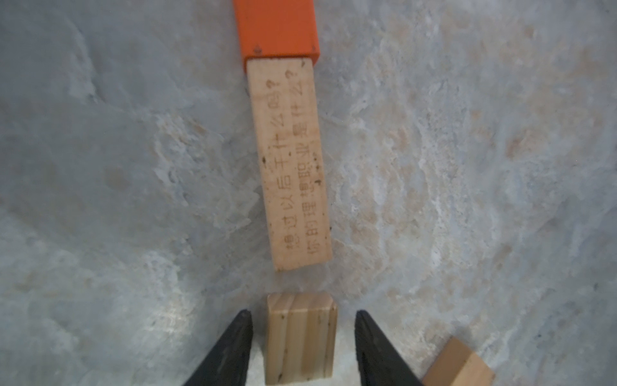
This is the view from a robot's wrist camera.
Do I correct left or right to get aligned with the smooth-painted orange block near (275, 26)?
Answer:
left
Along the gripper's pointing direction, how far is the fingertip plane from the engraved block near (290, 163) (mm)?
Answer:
17
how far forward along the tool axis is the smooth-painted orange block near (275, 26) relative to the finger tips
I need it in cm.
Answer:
3.2
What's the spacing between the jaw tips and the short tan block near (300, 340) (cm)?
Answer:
0.8
